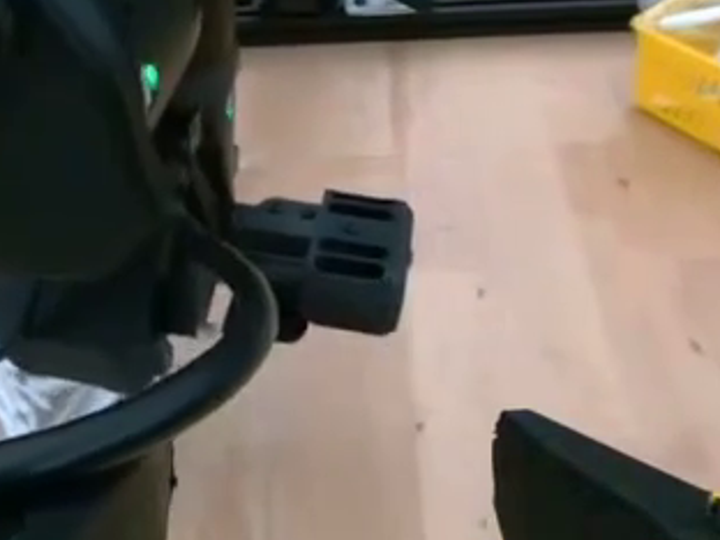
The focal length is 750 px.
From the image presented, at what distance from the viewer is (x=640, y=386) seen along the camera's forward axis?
359 mm

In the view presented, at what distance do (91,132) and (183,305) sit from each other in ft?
0.283

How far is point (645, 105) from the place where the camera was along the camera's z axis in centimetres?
48.1

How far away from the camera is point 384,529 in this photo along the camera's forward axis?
0.311 meters

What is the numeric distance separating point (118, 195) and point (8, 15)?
1.37 inches

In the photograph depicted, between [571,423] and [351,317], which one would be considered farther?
[571,423]

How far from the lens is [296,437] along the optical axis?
337 millimetres

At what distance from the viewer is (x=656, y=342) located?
37.5cm

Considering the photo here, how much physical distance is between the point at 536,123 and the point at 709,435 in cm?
21.6

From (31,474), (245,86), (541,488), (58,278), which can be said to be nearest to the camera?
(31,474)

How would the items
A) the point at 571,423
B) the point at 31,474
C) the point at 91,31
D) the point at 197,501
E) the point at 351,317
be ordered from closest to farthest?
1. the point at 31,474
2. the point at 91,31
3. the point at 351,317
4. the point at 197,501
5. the point at 571,423

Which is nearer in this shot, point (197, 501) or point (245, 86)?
point (197, 501)

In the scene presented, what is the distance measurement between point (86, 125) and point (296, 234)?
0.132 m

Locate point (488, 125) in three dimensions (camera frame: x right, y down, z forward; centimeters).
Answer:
(7.6, -8.8, 47.9)

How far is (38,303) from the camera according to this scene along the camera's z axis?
19.1cm

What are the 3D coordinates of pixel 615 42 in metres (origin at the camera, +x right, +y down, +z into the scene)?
(0.168, -0.152, 0.535)

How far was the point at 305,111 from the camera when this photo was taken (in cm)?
48.9

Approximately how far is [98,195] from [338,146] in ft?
1.122

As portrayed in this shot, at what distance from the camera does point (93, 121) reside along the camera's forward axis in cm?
12.3

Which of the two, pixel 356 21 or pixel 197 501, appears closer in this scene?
pixel 197 501

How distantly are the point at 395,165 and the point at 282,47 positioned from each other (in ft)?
0.485

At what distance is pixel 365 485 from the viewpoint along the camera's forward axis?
323mm

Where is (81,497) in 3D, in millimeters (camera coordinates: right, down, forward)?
(-28, 23, 70)
